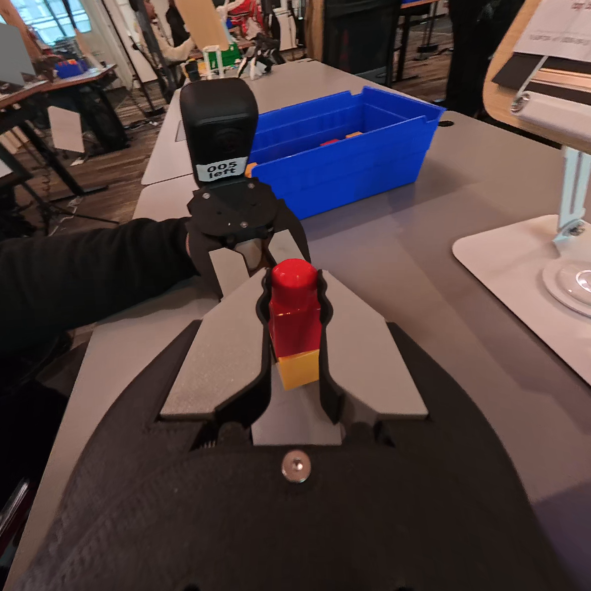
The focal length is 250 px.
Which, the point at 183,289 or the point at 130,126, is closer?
the point at 183,289

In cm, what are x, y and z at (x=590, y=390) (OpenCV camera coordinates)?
(22.9, 7.4, 19.2)

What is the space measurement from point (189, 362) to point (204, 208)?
0.166m

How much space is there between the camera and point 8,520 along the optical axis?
25.2 centimetres

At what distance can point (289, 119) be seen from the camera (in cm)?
46.3

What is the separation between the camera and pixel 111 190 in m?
2.526

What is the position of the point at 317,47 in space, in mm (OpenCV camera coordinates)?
(227, -2555, 2556)

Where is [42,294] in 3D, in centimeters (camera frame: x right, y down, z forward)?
(-28.5, -0.2, 28.0)

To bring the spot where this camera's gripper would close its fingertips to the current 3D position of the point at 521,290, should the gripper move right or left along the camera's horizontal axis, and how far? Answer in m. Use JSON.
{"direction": "right", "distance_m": 0.232}

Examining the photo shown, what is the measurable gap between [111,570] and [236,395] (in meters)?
0.035

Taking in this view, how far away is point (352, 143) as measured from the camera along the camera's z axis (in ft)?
1.060

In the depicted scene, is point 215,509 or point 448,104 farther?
point 448,104

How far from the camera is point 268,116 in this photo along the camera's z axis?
0.447m

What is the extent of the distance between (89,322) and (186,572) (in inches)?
14.62

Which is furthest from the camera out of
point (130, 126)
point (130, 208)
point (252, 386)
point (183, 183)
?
point (130, 126)

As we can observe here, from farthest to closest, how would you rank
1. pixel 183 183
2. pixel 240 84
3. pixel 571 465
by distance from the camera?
pixel 183 183, pixel 571 465, pixel 240 84

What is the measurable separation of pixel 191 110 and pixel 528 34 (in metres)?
0.273

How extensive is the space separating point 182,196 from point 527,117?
20.52 inches

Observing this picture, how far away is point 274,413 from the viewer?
0.214 meters

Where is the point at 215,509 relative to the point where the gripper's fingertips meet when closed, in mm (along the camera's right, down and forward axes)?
(-14, 52, -109)

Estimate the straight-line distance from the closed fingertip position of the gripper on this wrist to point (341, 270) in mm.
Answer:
171

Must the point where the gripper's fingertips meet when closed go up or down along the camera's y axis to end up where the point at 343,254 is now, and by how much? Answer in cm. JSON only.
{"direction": "up", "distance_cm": 4.1}

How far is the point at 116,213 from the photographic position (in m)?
2.179

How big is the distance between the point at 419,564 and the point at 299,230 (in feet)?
0.681

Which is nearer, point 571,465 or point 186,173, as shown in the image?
point 571,465

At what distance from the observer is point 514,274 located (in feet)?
0.877

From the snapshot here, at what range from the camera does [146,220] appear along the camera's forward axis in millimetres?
299
